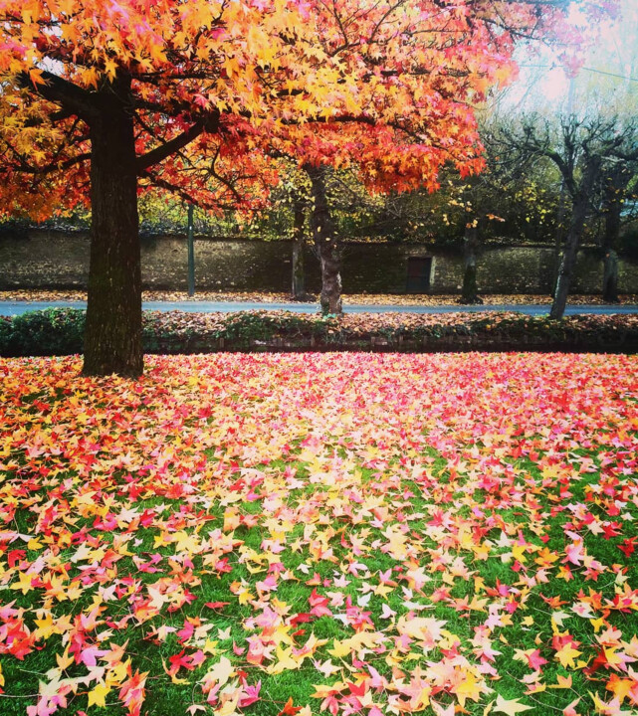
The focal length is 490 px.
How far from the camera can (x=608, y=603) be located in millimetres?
2779

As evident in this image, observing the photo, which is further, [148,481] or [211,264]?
[211,264]

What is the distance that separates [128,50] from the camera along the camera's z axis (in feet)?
16.6

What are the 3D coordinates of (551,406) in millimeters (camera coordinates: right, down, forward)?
(3047, 632, 6352)

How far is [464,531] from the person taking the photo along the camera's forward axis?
3.52 m

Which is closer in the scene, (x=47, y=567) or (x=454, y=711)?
(x=454, y=711)

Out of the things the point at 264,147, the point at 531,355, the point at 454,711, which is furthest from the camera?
the point at 531,355

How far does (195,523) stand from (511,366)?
7.04 meters

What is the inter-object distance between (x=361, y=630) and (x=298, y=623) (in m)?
0.35

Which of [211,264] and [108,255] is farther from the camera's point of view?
[211,264]

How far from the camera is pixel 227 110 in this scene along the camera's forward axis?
7.10 m

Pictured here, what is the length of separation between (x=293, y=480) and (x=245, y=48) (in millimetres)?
4276

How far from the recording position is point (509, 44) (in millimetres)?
7480

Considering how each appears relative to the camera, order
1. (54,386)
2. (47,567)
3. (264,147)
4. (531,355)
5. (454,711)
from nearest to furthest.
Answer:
(454,711) < (47,567) < (54,386) < (264,147) < (531,355)

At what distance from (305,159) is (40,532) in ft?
23.1

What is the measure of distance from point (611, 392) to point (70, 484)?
7033mm

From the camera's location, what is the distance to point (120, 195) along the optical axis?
7133mm

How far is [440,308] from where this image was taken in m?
21.9

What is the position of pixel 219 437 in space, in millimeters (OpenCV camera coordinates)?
(-1089, 866, 5312)

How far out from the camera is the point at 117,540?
3.33m

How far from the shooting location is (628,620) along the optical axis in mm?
2666

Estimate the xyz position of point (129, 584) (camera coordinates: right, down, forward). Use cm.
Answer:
(-114, 137, 294)

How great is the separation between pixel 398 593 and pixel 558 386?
560cm
